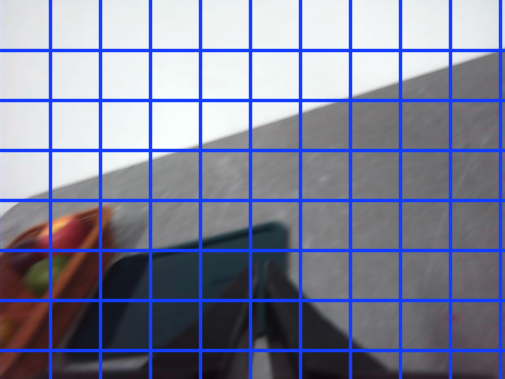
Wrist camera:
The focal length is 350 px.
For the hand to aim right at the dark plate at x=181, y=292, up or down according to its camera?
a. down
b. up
a
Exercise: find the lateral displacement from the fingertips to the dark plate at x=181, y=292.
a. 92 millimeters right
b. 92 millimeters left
b
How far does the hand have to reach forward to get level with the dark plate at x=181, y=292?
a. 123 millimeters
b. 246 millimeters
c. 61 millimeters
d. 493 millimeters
b
